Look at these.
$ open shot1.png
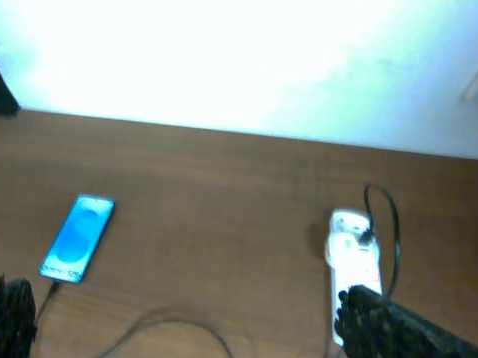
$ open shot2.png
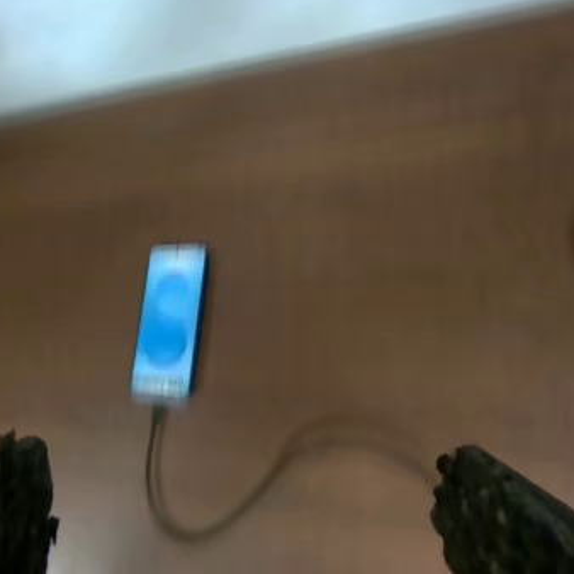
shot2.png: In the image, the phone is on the left.
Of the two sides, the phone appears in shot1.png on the left.
